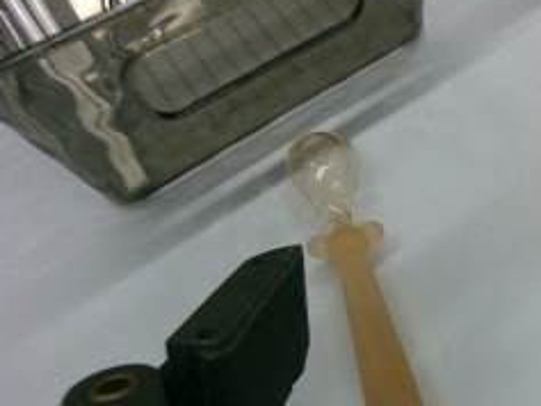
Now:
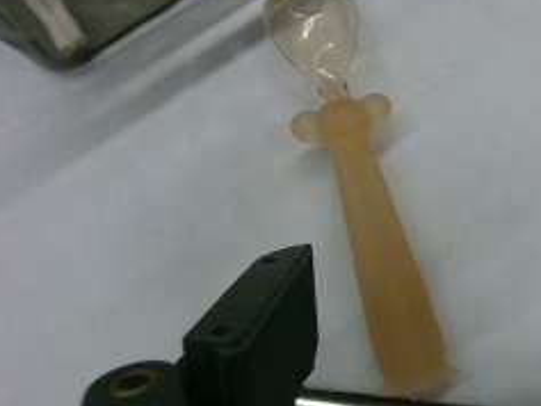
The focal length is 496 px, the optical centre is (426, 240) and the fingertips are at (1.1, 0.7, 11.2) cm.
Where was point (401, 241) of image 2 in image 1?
[392, 333]
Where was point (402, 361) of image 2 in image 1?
out of view
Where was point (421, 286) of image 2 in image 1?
[407, 367]
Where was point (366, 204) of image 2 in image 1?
[364, 304]
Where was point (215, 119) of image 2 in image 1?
[245, 240]
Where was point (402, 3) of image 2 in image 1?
[392, 151]
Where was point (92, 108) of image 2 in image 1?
[148, 232]
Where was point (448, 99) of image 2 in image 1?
[428, 223]
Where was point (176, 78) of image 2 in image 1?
[216, 208]
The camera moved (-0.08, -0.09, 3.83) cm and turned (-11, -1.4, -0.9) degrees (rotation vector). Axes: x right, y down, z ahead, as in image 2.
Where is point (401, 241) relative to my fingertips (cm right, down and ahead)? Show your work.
Same point in image 1: (392, 333)
Lens distortion: small
Corrected for the turn = (392, 333) rotated by (11, 1.4, 0.9) degrees = (404, 236)
Disparity in y = 236 - 241 = -5 px, too small to triangulate
Depth ~ 13.0 cm
Right of the camera = (x - centre x) * depth / focal length = (401 - 426) * 13.0 / 496 = -0.7 cm
Down from the camera = (y - centre y) * depth / focal length = (241 - 240) * 13.0 / 496 = 0.0 cm
Offset = (right, down, depth) - fingertips = (-0.7, 0.0, 13.0) - (1.1, 0.7, 11.2) = (-1.8, -0.7, 1.8) cm
Between the fingers? no
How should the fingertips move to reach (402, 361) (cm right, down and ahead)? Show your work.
Same point in image 1: out of view, so can't triangulate
Depth ~ 12.2 cm
Right of the camera = (x - centre x) * depth / focal length = (402 - 426) * 12.2 / 496 = -0.6 cm
Down from the camera = (y - centre y) * depth / focal length = (361 - 240) * 12.2 / 496 = 3.0 cm
Offset = (right, down, depth) - fingertips = (-0.6, 3.0, 12.2) - (1.1, 0.7, 11.2) = (-1.7, 2.3, 1.0) cm
Between the fingers? no
